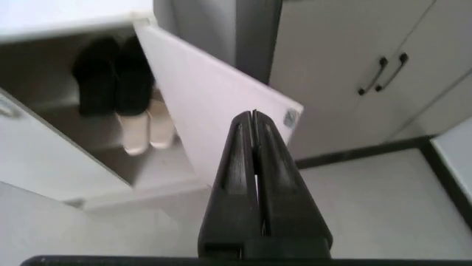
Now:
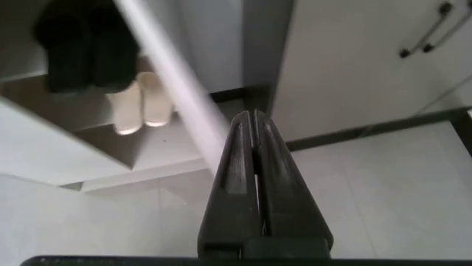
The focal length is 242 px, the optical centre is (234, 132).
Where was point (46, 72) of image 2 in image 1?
[77, 102]
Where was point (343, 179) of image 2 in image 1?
[326, 200]
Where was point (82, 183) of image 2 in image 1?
[85, 201]
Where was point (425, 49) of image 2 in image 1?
[376, 89]
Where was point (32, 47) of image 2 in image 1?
[64, 80]
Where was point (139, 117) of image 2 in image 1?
[145, 138]
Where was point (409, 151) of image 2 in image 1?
[385, 174]
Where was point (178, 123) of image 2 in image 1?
[176, 146]
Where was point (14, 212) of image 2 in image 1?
[15, 230]
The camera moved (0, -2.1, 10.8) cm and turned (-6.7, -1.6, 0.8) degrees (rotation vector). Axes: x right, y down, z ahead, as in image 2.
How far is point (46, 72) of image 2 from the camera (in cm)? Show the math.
Match in image 1: (77, 102)
Lens distortion: small
With the camera's turn undone = (77, 102) rotated by (6.7, 1.6, -0.8) degrees = (83, 76)
Parallax in x = 83 - 46 = 37 px
Pixels from centre = 83 - 234 = -151 px
Depth = (focal length · move right - pixels from centre · move ahead) / parallax = (242 · 0 - (-151) · 10.8) / 37 = (0 - (-1630.8)) / 37 = 1630.8 / 37 = 44.1 cm
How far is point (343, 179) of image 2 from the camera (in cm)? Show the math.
Match in image 1: (326, 200)
Lens distortion: small
With the camera's turn undone = (326, 200) rotated by (6.7, 1.6, -0.8) degrees = (332, 170)
Parallax in x = 332 - 343 = -11 px
Pixels from centre = 332 - 234 = 98 px
Depth = (focal length · move right - pixels from centre · move ahead) / parallax = (242 · 0 - 98 · 10.8) / (-11) = (0 - 1058.4) / (-11) = -1058.4 / (-11) = 96.2 cm
